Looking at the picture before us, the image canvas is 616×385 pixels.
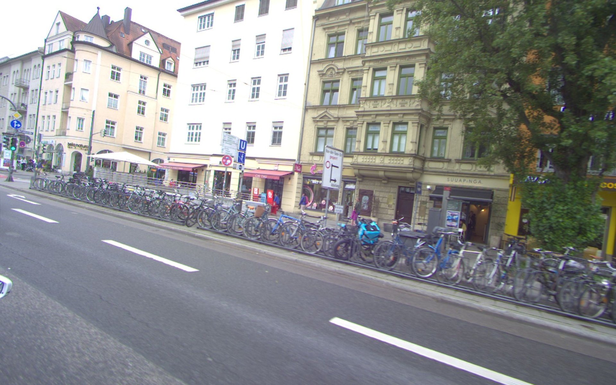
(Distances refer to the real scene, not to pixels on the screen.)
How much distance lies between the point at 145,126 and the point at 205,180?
90.5 ft

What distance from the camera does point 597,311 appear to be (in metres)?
5.68

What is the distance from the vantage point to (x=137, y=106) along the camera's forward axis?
47.1 m

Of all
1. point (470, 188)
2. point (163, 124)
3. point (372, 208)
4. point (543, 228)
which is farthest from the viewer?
point (163, 124)

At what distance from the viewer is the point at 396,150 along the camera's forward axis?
63.3 ft

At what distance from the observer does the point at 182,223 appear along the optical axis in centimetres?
1131

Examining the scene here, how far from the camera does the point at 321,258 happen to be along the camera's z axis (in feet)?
27.4

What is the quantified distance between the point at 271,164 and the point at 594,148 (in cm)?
2001

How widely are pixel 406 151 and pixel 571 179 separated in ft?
30.8

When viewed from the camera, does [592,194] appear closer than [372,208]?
Yes

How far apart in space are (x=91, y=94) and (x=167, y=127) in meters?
10.7

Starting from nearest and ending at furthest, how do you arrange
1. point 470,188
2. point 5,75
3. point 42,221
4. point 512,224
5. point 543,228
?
point 42,221, point 543,228, point 512,224, point 470,188, point 5,75

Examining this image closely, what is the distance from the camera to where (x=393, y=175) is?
19.3m

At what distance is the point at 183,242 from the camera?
846 cm

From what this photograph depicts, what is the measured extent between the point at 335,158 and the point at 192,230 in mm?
6139

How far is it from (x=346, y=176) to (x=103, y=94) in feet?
134

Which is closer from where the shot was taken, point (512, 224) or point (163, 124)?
point (512, 224)

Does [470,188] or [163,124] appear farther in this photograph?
[163,124]

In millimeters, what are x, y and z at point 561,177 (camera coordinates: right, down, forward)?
(7943, -720, 9965)

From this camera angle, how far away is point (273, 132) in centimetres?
2548

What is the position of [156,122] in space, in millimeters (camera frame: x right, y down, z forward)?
(-24152, -11905, 49853)

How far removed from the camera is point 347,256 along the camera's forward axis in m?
7.97

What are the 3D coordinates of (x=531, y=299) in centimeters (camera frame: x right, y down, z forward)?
(421, 179, 601)
